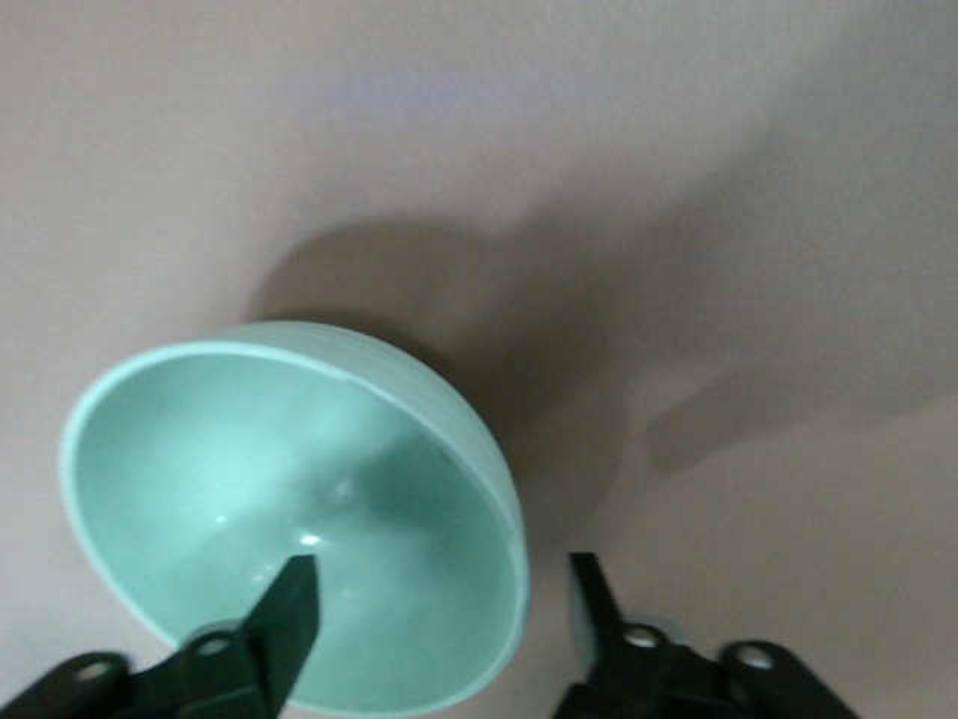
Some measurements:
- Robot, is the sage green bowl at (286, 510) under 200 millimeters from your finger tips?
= yes
